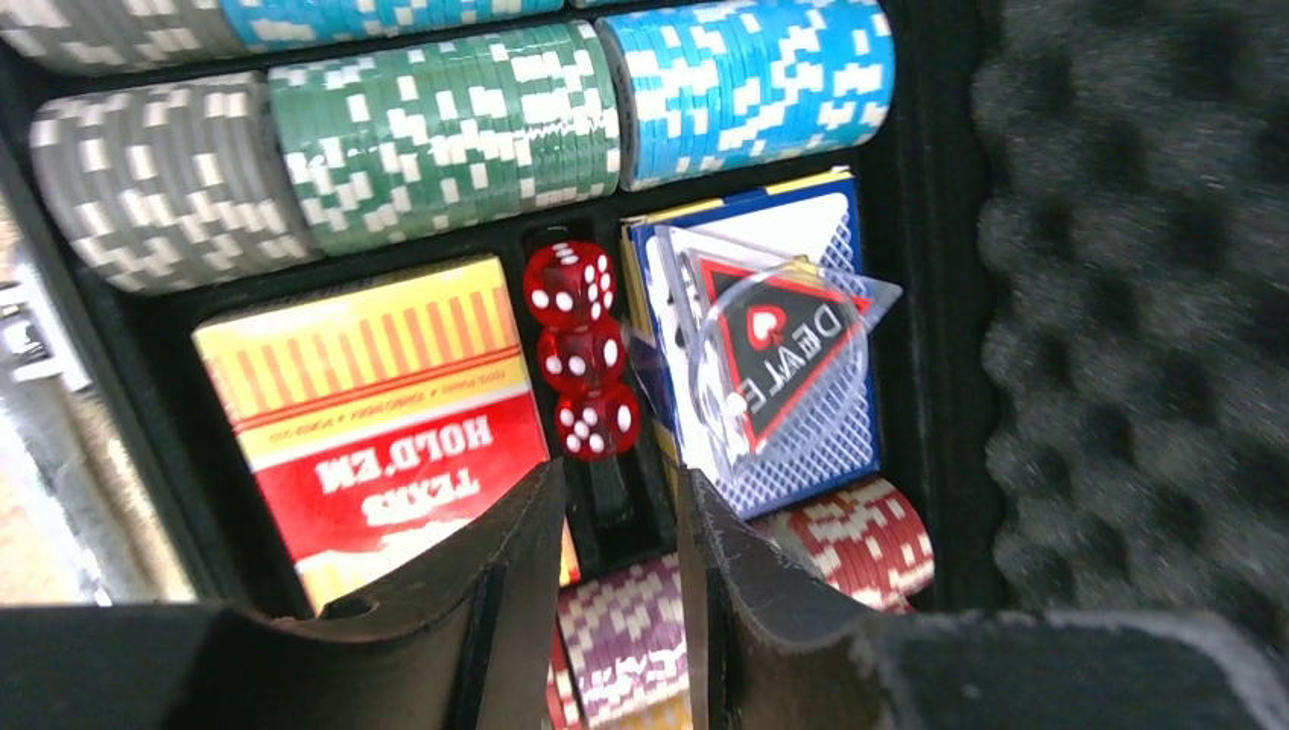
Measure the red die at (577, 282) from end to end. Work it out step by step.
Actual span ≈ 2.2 cm
Edges: (526, 295), (612, 274)
Span in the image = sqrt((612 - 526)^2 + (295 - 274)^2) = 89 px
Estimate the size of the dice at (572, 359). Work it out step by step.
Actual span ≈ 2.3 cm
Edges: (538, 367), (623, 349)
Span in the image = sqrt((623 - 538)^2 + (367 - 349)^2) = 87 px
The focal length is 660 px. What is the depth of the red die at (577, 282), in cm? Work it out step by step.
Depth = focal length * actual span / span in the image = 660 * 2.2 / 89 = 16.3 cm
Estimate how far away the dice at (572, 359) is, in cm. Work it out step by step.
Depth = focal length * actual span / span in the image = 660 * 2.3 / 87 = 17.4 cm
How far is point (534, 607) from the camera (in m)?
0.10
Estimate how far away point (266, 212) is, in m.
0.13
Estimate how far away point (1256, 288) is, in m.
0.13
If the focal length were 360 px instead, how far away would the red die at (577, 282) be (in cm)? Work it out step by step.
Depth = focal length * actual span / span in the image = 360 * 2.2 / 89 = 8.9 cm
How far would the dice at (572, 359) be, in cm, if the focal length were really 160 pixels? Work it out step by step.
Depth = focal length * actual span / span in the image = 160 * 2.3 / 87 = 4.2 cm
